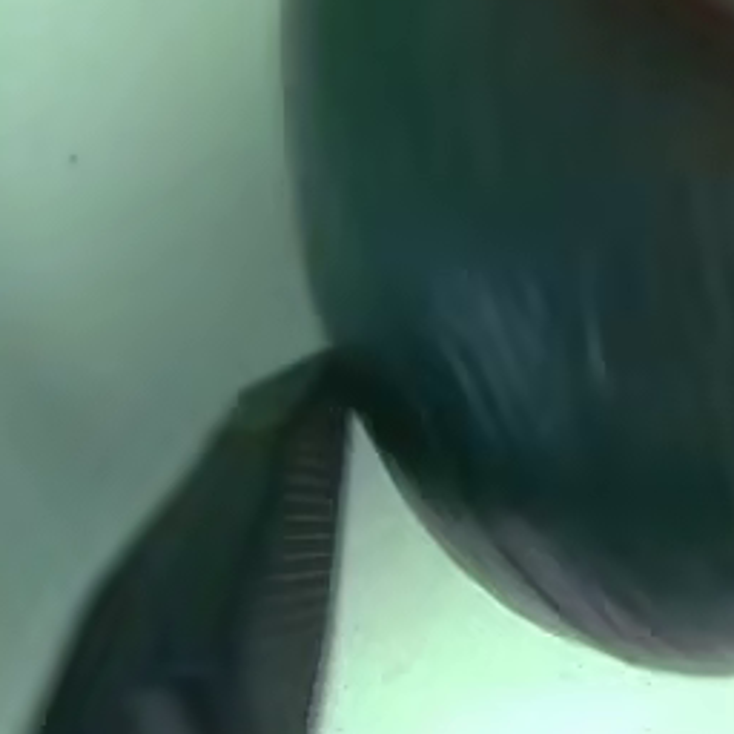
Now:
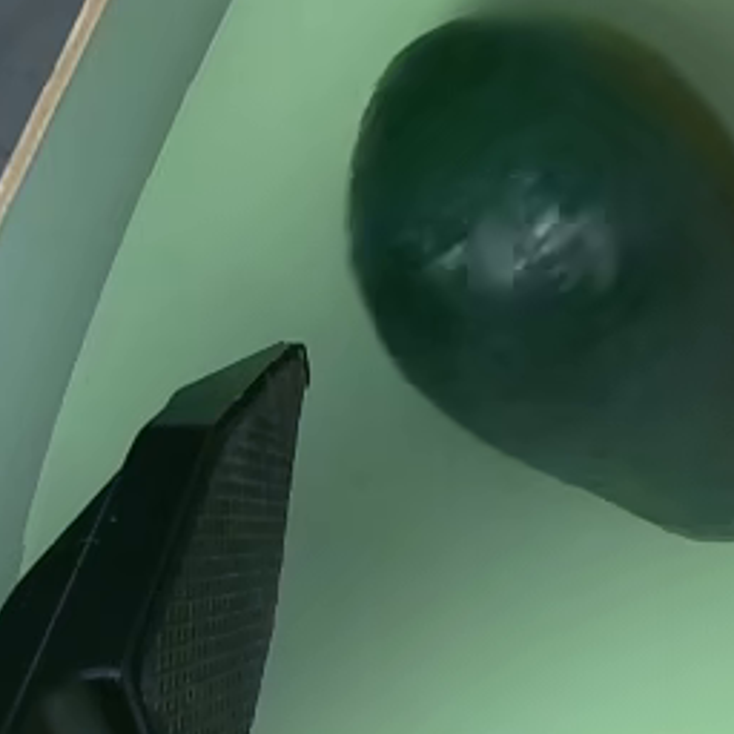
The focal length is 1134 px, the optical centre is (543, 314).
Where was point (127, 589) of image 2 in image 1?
on the gripper
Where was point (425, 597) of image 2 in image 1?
[260, 281]
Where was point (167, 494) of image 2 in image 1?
on the gripper
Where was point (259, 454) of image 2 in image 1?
on the gripper
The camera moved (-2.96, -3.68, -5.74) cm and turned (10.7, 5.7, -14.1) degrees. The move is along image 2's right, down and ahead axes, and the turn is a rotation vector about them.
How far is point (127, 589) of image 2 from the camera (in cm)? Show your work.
In image 1: it moves with the camera, so can't triangulate
Depth by eye ≈ 8.6 cm
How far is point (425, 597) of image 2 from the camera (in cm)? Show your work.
In image 1: (260, 281)
Lens distortion: small
Without the rotation = (260, 281) rotated by (-10.7, -5.7, 14.1) degrees = (126, 409)
Shift in x = 126 - 425 = -299 px
Pixels from centre = 126 - 543 = -417 px
Depth = (focal length * move right - pixels from centre * move ahead) / shift = (1134 * (-2.96) - (-417) * (-5.74)) / (-299) = (-3356.64 - 2393.58) / (-299) = -5750.22 / (-299) = 19.2 cm
